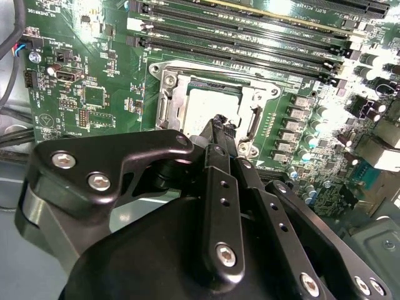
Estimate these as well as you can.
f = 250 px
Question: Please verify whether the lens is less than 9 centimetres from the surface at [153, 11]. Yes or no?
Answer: no

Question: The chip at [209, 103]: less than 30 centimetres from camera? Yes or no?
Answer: yes

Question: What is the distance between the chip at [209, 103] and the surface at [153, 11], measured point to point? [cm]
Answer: 7.4

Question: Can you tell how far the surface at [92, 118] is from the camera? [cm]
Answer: 20.4

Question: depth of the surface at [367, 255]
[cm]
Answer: 19.3

